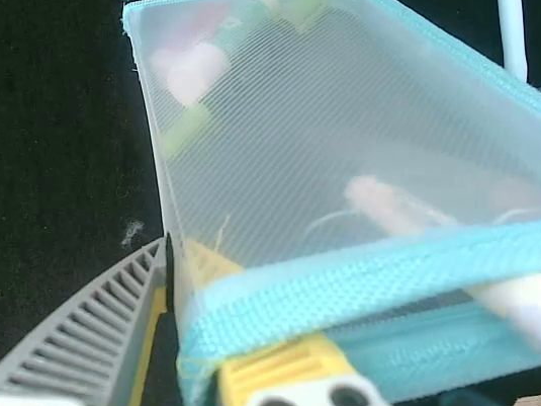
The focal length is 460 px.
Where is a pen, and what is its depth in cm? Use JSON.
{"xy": [512, 10], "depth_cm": 26.4}
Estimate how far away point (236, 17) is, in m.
0.250
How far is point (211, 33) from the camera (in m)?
0.249
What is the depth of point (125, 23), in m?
0.259
